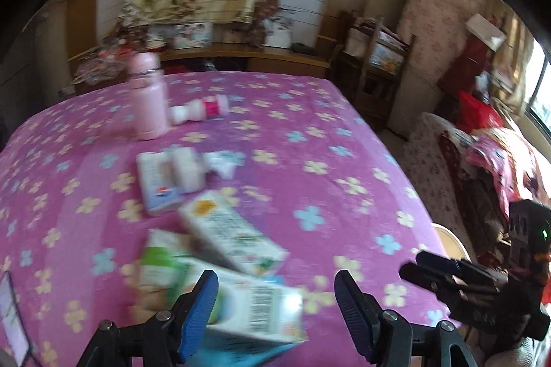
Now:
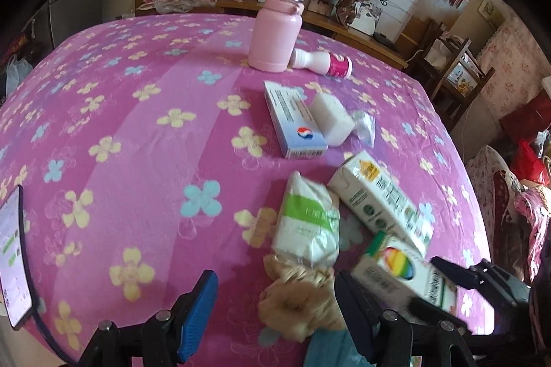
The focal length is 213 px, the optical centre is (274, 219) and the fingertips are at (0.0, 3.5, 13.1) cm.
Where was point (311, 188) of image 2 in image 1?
[161, 237]
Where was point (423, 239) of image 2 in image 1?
[258, 262]
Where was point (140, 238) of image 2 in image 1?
[76, 293]
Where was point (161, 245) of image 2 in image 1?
[87, 296]
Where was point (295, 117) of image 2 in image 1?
[158, 180]
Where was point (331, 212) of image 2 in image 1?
[178, 252]
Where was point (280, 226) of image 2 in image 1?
[140, 273]
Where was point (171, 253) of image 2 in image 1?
[92, 300]
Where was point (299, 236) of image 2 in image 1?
[149, 277]
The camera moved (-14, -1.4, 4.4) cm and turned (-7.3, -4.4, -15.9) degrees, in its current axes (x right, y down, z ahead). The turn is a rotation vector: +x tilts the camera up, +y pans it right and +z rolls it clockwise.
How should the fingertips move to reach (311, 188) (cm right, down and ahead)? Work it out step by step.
Same point in image 1: (161, 237)
Lens distortion: too large to triangulate
Depth: about 17.9 cm
Right of the camera = (x - centre x) * depth / focal length = (311 - 274) * 17.9 / 213 = 3.1 cm
Down from the camera = (y - centre y) * depth / focal length = (188 - 219) * 17.9 / 213 = -2.6 cm
Offset = (right, down, depth) - fingertips = (3.1, -2.6, 17.9) - (0.0, 3.5, 13.1) = (3.1, -6.1, 4.8) cm
If I closed now, would that point be between the fingertips? no
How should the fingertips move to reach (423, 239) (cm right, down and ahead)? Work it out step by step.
Same point in image 1: (258, 262)
Lens distortion: too large to triangulate
Depth: about 16.7 cm
Right of the camera: about 14.3 cm
Down from the camera: about 2.0 cm
Offset = (right, down, depth) - fingertips = (14.3, 2.0, 16.7) - (0.0, 3.5, 13.1) = (14.3, -1.5, 3.6) cm
If I closed now, would that point be between the fingertips? no
